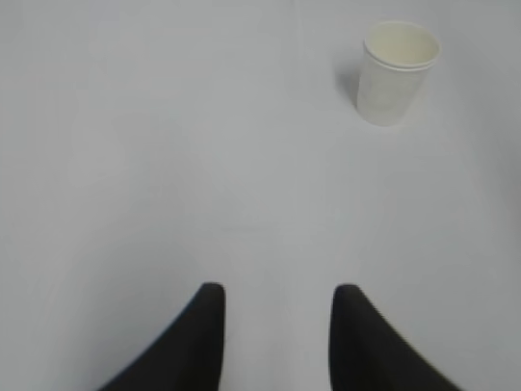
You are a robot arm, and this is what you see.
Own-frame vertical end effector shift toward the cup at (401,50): up
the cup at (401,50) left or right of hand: right
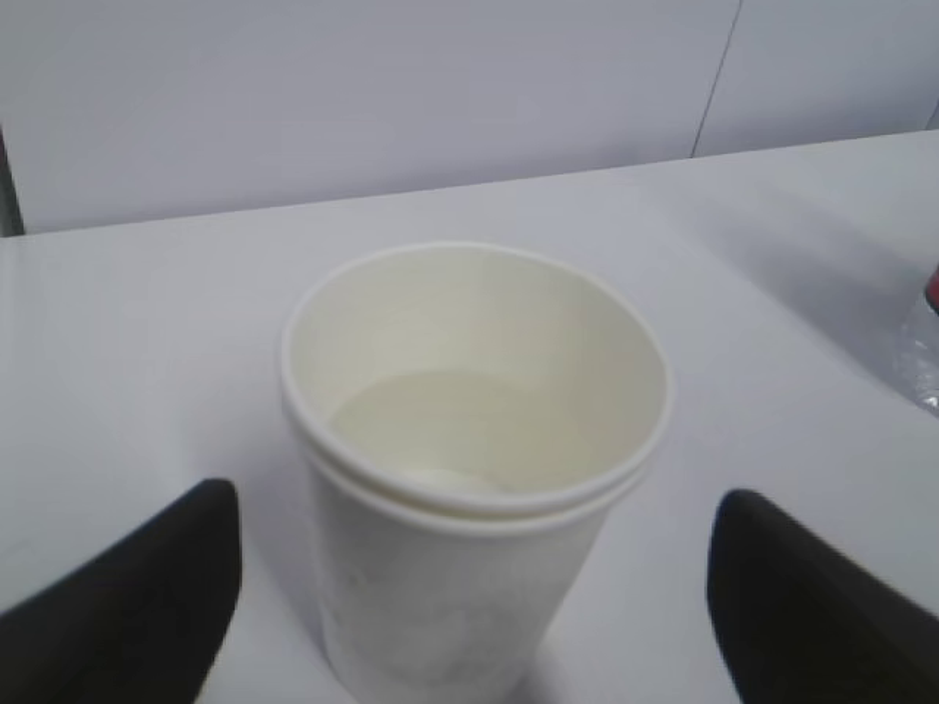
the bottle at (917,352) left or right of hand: right
